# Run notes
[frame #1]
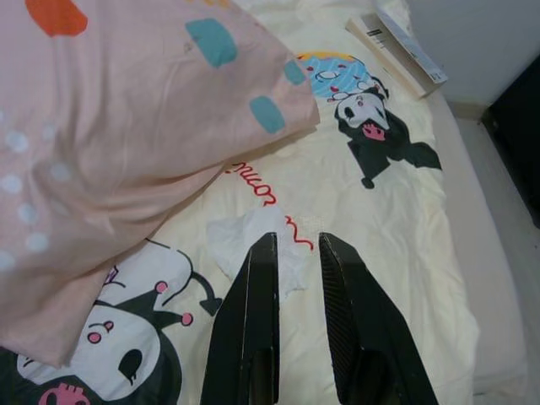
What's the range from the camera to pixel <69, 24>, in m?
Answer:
about 0.281 metres
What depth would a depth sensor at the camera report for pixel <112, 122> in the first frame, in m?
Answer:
about 0.277 metres
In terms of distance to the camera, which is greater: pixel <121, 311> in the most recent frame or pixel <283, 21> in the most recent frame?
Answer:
pixel <283, 21> in the most recent frame
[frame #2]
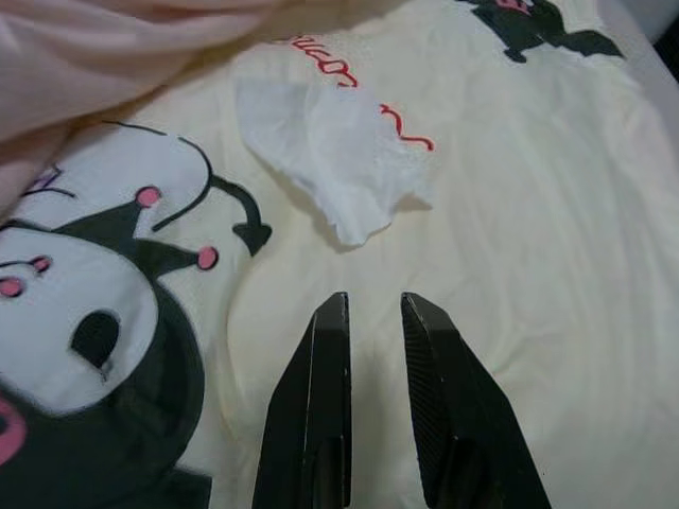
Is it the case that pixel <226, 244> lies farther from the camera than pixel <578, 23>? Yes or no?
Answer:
no
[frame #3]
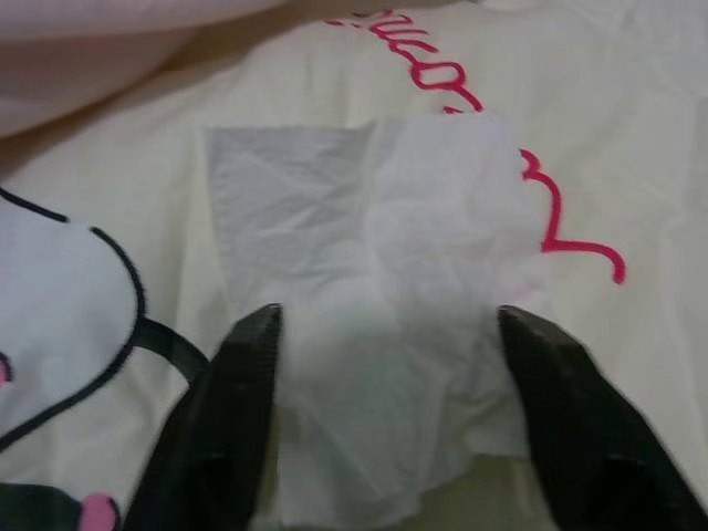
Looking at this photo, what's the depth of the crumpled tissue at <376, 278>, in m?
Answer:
about 0.112 metres
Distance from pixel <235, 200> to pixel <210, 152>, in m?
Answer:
about 0.016 metres
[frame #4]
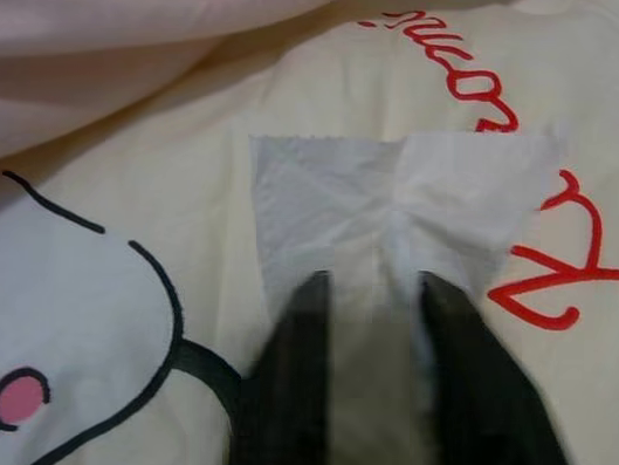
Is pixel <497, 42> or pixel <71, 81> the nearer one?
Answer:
pixel <71, 81>
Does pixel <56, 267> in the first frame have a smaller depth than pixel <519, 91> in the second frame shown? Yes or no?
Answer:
yes
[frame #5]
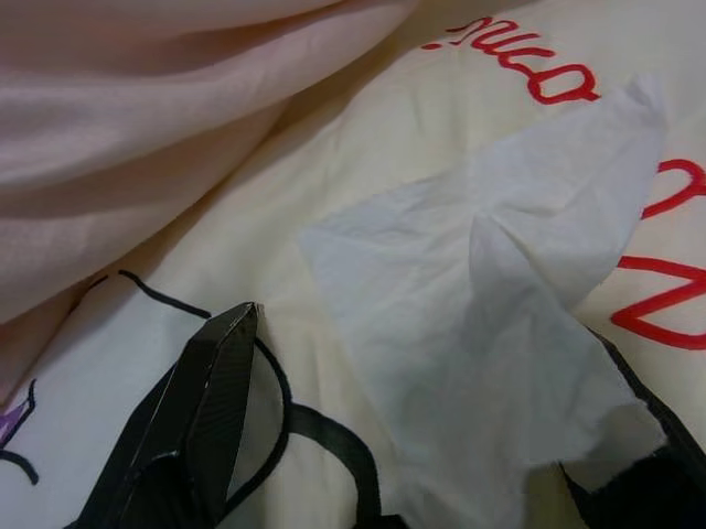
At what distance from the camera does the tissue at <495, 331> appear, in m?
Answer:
about 0.090 metres
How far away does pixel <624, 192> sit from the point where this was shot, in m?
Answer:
about 0.101 metres
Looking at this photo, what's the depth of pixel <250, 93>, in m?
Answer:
about 0.124 metres
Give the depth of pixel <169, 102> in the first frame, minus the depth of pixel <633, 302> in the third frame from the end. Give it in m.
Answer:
0.203 metres
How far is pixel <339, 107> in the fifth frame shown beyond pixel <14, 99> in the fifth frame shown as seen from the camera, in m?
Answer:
about 0.062 metres
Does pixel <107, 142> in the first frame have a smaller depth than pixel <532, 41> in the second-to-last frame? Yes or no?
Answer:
no
